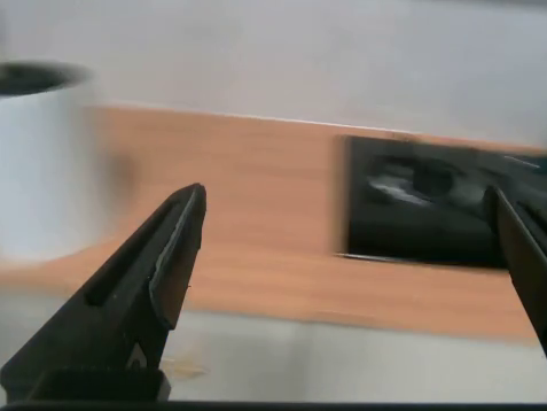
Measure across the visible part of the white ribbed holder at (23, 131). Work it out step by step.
Real size ≈ 22.1 cm
Opposite edges: (8, 63), (51, 258)
Apparent size = √((51 − 8)² + (258 − 63)²) = 200 px
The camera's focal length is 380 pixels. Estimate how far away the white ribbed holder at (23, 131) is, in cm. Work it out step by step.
Depth = focal length × real size ÷ apparent size = 380 × 22.1 ÷ 200 = 42.0 cm
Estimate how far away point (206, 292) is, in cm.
40.3
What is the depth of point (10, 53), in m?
0.87
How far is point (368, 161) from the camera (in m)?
0.64
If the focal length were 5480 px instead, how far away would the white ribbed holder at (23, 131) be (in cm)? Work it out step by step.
Depth = focal length × real size ÷ apparent size = 5480 × 22.1 ÷ 200 = 605.5 cm
